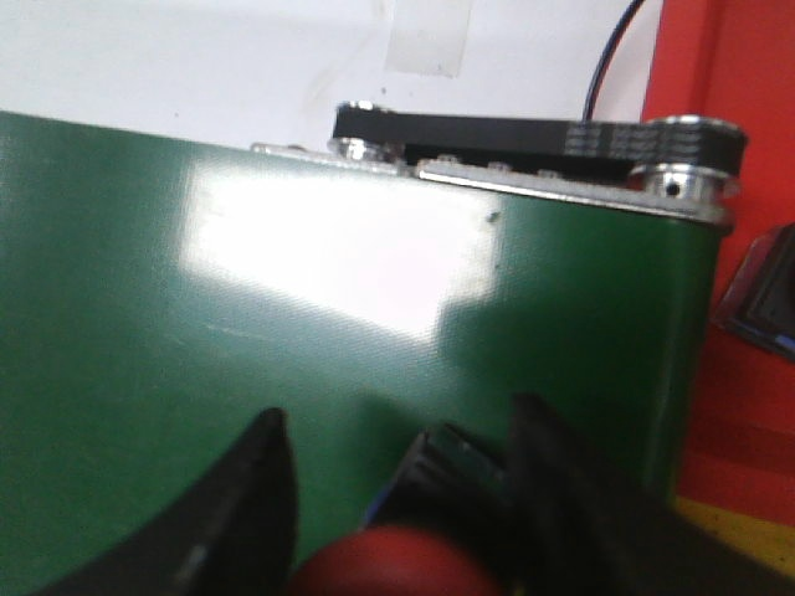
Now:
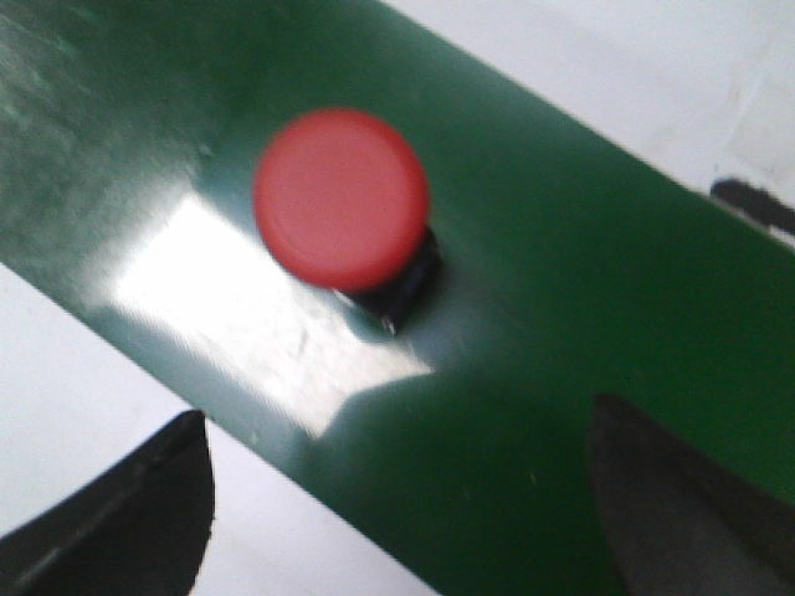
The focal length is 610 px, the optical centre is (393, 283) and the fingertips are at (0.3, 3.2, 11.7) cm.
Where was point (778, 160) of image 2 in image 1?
[441, 56]
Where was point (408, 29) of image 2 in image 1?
out of view
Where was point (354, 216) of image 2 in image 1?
out of view
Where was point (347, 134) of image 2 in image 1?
out of view
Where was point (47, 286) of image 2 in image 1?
out of view
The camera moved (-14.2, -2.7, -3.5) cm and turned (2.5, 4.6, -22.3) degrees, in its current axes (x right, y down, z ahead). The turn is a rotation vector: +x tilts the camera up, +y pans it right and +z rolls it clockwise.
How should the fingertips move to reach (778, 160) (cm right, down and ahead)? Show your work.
In image 1: (441, 56)
Lens distortion: small
With the camera's turn undone = (441, 56) rotated by (-2.5, -4.6, 22.3) degrees = (468, 112)
Parallax in x = 468 − 778 = -310 px
Pixels from centre = 468 − 393 = 75 px
Depth = (focal length × move right − pixels from centre × move ahead) / parallax = (610 × (-14.2) − 75 × (-3.5)) / (-310) = (-8662 − (-262.5)) / (-310) = -8399.5 / (-310) = 27.1 cm
Right of the camera ≈ 16.9 cm
Down from the camera ≈ -5.4 cm
From the fingertips = (right, down, depth) − fingertips = (16.9, -5.4, 27.1) − (0.3, 3.2, 11.7) = (16.6, -8.6, 15.4) cm
Would closing now pinch that exact spot? no
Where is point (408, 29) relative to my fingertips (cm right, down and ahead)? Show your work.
In image 1: out of view, so can't triangulate
Estimated depth ≈ 21.3 cm
Right of the camera = (x − centre x) × depth / focal length = (408 − 393) × 21.3 / 610 = 0.5 cm
Down from the camera = (y − centre y) × depth / focal length = (29 − 283) × 21.3 / 610 = -8.9 cm
From the fingertips = (right, down, depth) − fingertips = (0.5, -8.9, 21.3) − (0.3, 3.2, 11.7) = (0.2, -12.1, 9.6) cm
Would closing now pinch that exact spot? no
